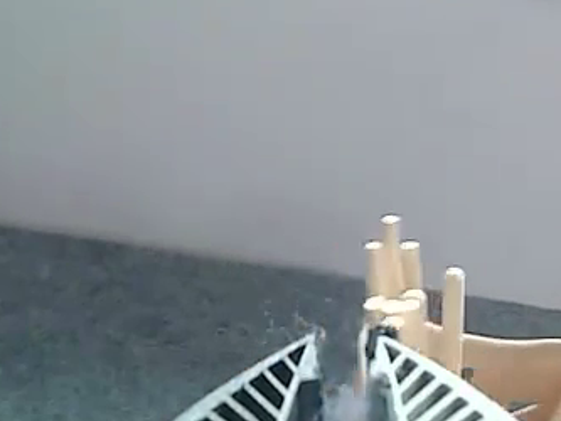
Is the point at (231, 288) located more distant from the camera compared to the point at (428, 342)?
Answer:
Yes.
how far between the pale wall @ (334, 85) and the point at (123, 234)
Report lengths in cm. Round it. Spell it out.
Answer:
Fifteen centimetres.
So how far away from us is the point at (4, 31) in this picture? Report lengths in cm. Round it. Spell it out.
Answer:
Thirty-nine centimetres.
Distance of the pale wall @ (334, 85) from the lens? Report lengths in cm. Round it. Spell it out.
Answer:
Forty-one centimetres.
distance camera the point at (416, 179)
Report lengths in cm. Round it. Spell it out.
Answer:
Forty-four centimetres.
how far between the point at (90, 290) and the point at (416, 179)
Report lengths in cm. Round it. Spell it out.
Answer:
Nineteen centimetres.
